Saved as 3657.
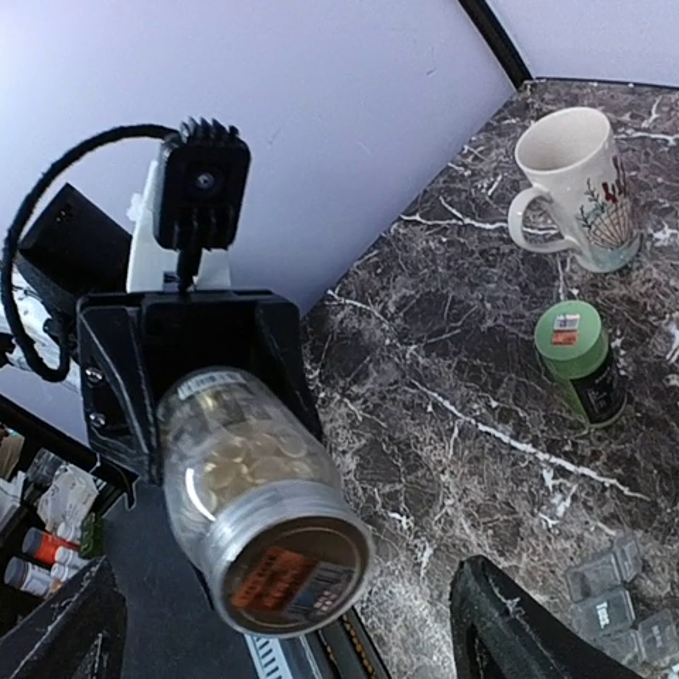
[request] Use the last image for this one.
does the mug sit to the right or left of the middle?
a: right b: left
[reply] a
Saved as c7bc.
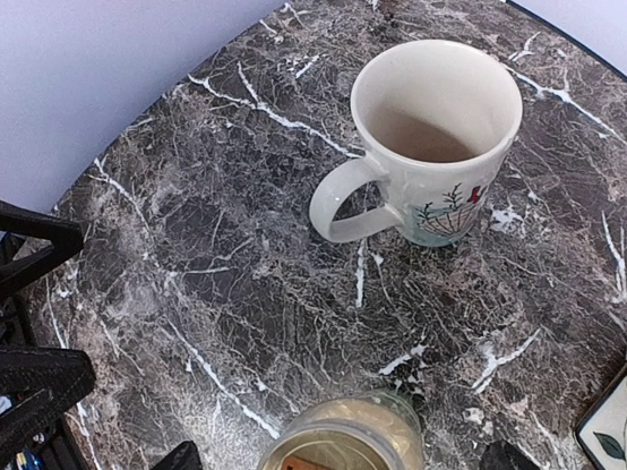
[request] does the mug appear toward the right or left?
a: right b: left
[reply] a
